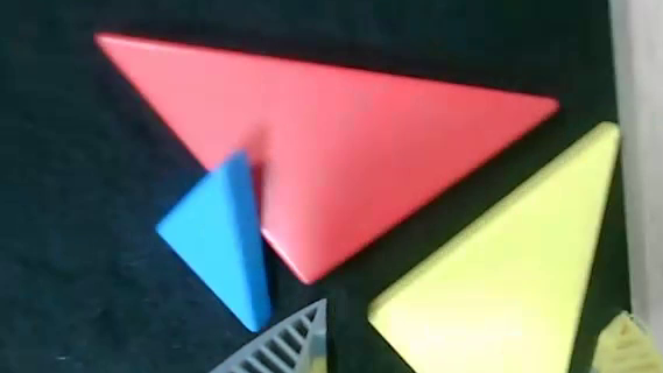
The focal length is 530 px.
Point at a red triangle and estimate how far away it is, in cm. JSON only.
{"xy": [353, 148], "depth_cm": 11.4}
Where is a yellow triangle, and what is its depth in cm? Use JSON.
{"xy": [482, 318], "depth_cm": 12.6}
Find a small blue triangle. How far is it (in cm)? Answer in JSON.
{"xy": [211, 227], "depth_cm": 11.5}
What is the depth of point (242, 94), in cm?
11.2
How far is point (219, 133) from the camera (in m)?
0.115
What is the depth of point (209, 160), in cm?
11.6
